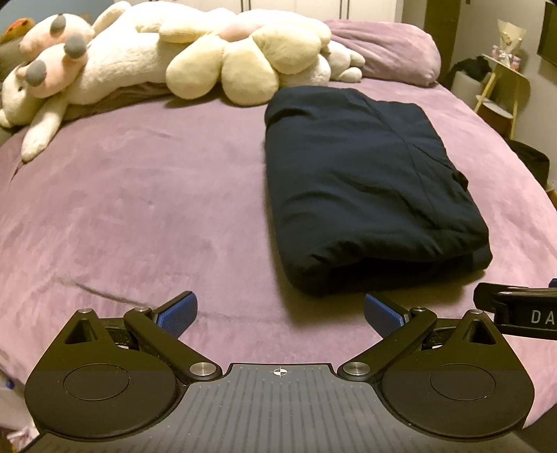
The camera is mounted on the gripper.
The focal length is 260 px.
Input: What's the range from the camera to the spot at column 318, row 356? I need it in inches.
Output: 8.8 inches
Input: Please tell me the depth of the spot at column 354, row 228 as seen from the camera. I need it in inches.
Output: 8.2 inches
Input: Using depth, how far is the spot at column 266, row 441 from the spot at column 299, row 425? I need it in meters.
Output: 0.008 meters
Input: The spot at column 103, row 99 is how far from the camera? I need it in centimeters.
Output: 70.4 centimeters
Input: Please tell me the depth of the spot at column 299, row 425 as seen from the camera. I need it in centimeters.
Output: 4.3 centimeters
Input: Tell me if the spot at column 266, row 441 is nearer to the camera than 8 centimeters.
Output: yes
